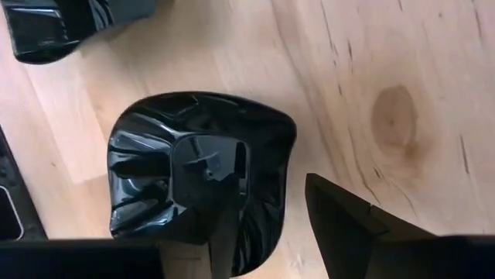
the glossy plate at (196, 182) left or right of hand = left
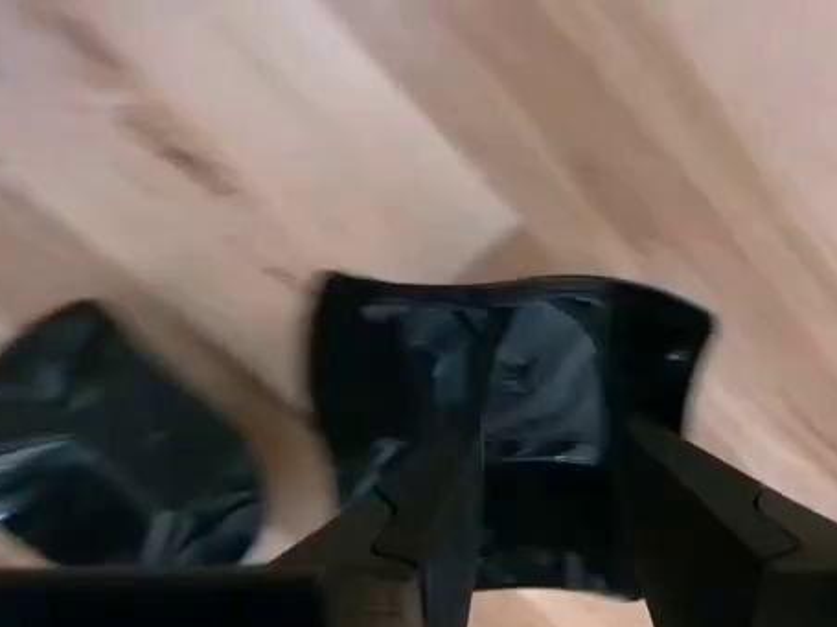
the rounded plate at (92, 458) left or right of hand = left
